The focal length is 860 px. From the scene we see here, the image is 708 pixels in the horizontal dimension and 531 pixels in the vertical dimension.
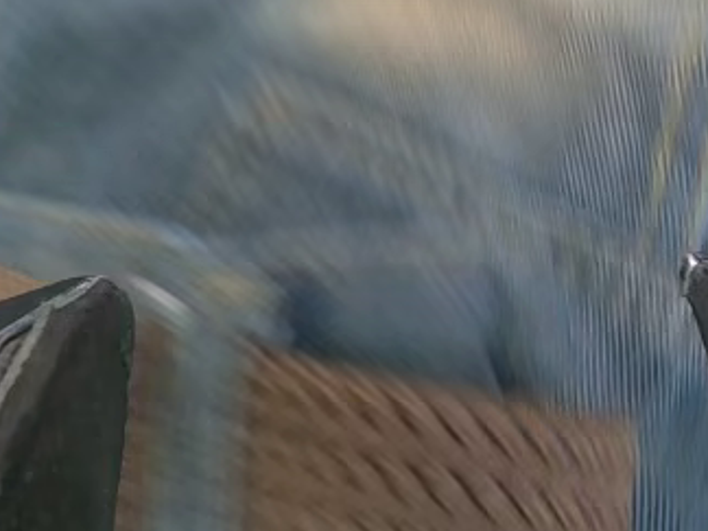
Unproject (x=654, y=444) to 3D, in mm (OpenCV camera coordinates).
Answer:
(46, 27, 132)

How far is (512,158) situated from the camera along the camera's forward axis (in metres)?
0.16

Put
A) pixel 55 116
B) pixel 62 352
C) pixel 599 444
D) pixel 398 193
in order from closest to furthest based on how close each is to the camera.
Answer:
pixel 62 352
pixel 599 444
pixel 398 193
pixel 55 116

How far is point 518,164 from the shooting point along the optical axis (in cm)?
15.6

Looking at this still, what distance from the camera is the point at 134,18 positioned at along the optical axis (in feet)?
0.65

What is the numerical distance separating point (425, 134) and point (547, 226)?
31mm

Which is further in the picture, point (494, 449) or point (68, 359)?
point (494, 449)

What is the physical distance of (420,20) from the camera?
0.18 meters

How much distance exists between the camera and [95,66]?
198 mm

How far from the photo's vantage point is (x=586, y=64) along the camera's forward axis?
0.16 metres

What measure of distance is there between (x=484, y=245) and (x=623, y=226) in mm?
24

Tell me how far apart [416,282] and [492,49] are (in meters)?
0.05

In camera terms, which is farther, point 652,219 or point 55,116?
point 55,116

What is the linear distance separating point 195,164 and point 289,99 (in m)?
0.02

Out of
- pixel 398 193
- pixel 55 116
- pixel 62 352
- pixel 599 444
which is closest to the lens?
pixel 62 352

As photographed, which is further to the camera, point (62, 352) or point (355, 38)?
point (355, 38)

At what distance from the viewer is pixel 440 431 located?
0.14m

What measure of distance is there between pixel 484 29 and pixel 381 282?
0.06m

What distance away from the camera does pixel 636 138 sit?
0.497 ft

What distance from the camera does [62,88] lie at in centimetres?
19.9

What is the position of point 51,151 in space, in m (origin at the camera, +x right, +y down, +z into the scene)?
(-0.068, -0.026, 0.192)

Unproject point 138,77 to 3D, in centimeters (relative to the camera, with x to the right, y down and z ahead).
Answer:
(-4.9, -4.3, 19.3)

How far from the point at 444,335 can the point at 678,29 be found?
0.237 feet
